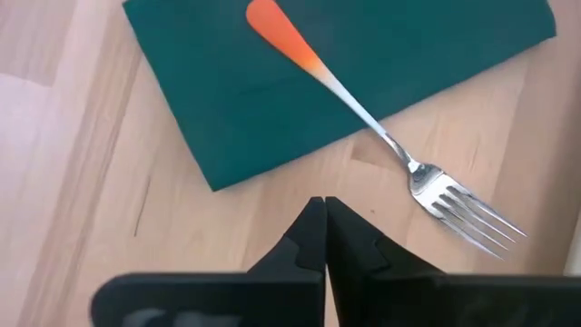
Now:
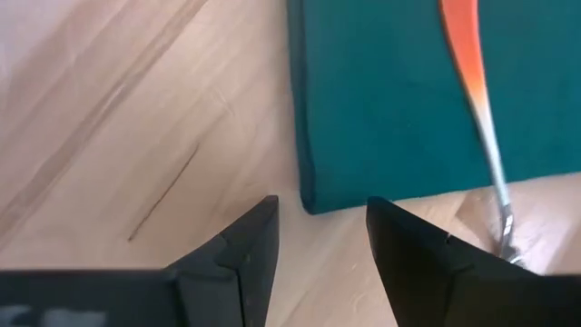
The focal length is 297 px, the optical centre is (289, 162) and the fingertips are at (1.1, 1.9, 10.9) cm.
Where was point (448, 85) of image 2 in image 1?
[289, 74]
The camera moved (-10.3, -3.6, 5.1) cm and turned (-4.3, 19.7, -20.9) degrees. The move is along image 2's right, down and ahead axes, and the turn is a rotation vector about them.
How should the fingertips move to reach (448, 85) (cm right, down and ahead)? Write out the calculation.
Same point in image 1: (289, 74)
Lens distortion: small
Corrected for the turn = (289, 74) rotated by (4.3, -19.7, 20.9) degrees = (223, 32)
Parallax in x = 223 - 448 = -225 px
Pixels from centre = 223 - 289 = -66 px
Depth = (focal length * move right - pixels from centre * move ahead) / parallax = (297 * (-10.3) - (-66) * 5.1) / (-225) = (-3059.1 - (-336.6)) / (-225) = -2722.5 / (-225) = 12.1 cm
Right of the camera = (x - centre x) * depth / focal length = (448 - 289) * 12.1 / 297 = 6.5 cm
Down from the camera = (y - centre y) * depth / focal length = (85 - 162) * 12.1 / 297 = -3.1 cm
From the fingertips = (right, down, depth) - fingertips = (6.5, -3.1, 12.1) - (1.1, 1.9, 10.9) = (5.4, -5.0, 1.2) cm
Is that point where the fingertips would close? no
